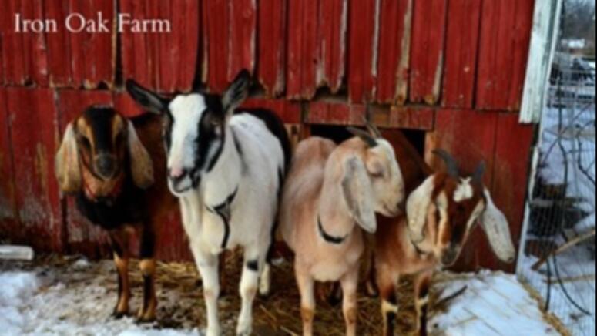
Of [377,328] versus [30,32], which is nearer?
[377,328]

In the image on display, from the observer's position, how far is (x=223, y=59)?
197 inches

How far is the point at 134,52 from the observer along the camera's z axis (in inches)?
201

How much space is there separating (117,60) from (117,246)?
178 centimetres

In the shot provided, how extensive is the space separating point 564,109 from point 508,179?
12.2 ft

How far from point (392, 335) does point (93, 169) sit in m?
2.26

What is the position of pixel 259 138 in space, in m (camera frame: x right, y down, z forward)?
(-0.29, -0.22, 4.20)

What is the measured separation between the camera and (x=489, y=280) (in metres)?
4.95

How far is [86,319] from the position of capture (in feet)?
14.3

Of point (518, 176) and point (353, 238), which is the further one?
point (518, 176)

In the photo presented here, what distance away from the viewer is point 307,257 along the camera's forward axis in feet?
12.1

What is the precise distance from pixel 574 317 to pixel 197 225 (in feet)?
11.8

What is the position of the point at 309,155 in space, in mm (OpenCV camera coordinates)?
(79, -93, 4234)

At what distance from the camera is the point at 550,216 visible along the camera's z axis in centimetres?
727

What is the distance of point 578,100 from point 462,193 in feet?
13.6

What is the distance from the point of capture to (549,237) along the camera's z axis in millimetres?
6961

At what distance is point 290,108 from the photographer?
198 inches

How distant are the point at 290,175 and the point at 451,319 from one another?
1.64m

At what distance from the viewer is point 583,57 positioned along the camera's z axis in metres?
8.57

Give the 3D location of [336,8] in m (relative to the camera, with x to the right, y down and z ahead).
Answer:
(0.31, -1.31, 4.73)

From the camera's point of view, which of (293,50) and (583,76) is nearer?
(293,50)

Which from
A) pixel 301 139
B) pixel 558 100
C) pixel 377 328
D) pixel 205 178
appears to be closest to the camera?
pixel 205 178

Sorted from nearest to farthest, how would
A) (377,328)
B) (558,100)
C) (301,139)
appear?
(377,328) < (301,139) < (558,100)
